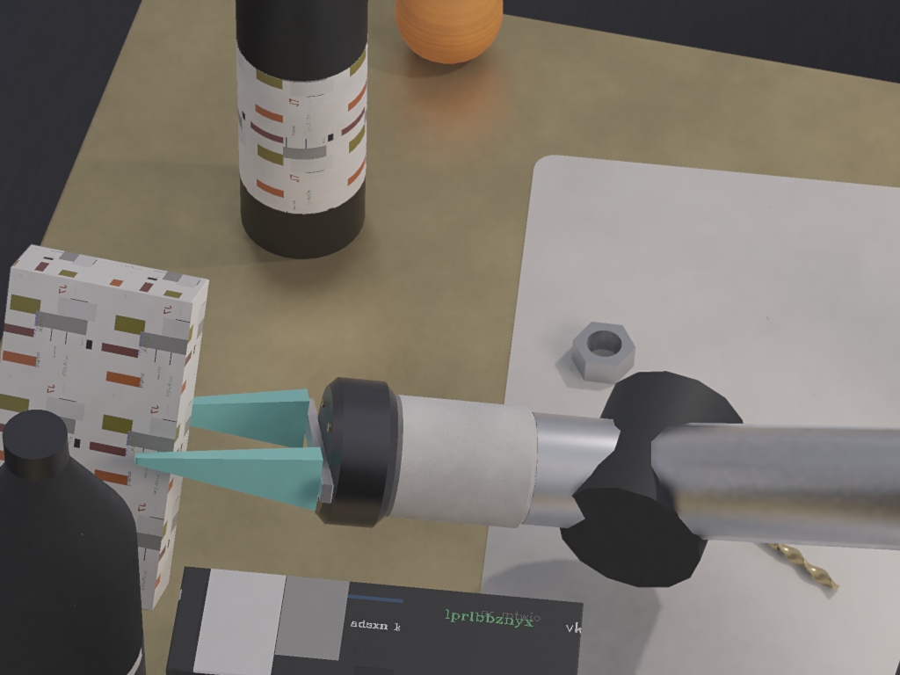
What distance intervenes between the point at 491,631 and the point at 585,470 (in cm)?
29.9

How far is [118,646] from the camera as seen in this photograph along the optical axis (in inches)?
67.00

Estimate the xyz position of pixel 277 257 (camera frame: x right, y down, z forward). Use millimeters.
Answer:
(-104, -48, 2122)

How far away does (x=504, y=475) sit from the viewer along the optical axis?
1850 mm

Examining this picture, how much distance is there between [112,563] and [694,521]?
334mm

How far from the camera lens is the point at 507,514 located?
186.2 cm

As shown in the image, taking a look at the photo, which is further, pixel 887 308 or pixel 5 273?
pixel 5 273

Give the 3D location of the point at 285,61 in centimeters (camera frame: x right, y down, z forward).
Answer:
(-9.4, -15.7, 199.9)

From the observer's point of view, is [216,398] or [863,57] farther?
[863,57]

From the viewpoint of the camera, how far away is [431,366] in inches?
81.43

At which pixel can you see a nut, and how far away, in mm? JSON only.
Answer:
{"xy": [604, 341], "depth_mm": 2074}

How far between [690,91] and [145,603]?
56.9cm

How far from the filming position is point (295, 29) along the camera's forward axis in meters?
1.981

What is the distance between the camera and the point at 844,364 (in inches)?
81.78

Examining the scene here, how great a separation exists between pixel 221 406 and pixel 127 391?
0.270 feet

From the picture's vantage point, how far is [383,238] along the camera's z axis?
7.005 feet

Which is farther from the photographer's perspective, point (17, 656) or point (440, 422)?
point (440, 422)

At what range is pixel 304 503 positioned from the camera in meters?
1.824
